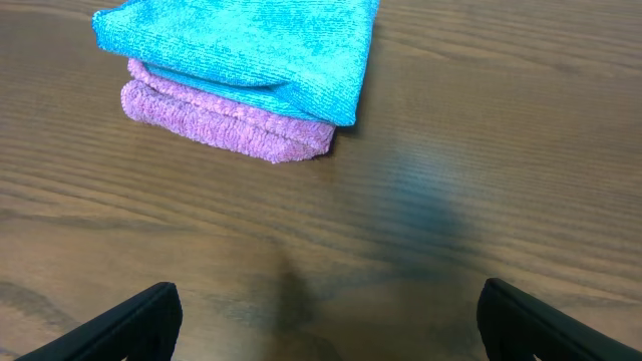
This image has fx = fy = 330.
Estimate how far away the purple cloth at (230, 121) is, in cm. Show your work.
Real size ~ 14.2 cm
Edges: (125, 86), (324, 153)
Size in the image = sqrt((324 - 125)**2 + (153 - 86)**2) = 210 px
Distance from the camera = focal length * real size / size in the image = 330 * 14.2 / 210 = 22.3 cm
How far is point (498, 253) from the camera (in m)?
0.187
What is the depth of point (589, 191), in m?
0.206
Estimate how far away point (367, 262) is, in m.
0.186
